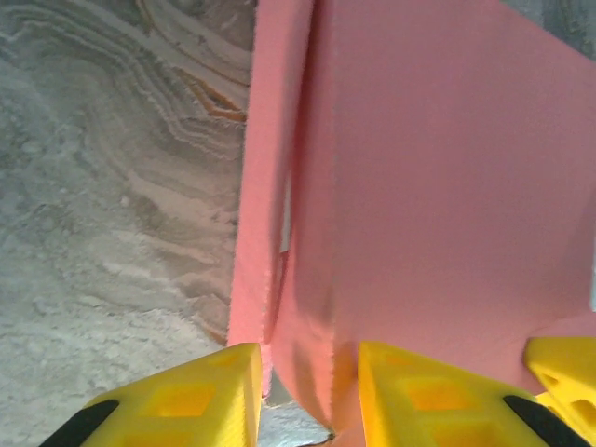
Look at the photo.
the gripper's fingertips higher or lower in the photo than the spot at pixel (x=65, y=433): higher
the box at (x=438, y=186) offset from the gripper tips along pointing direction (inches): 2.6
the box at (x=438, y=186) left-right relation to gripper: right
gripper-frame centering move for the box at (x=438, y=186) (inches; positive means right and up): (2.0, 0.9)
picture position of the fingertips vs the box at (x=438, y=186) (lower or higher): lower
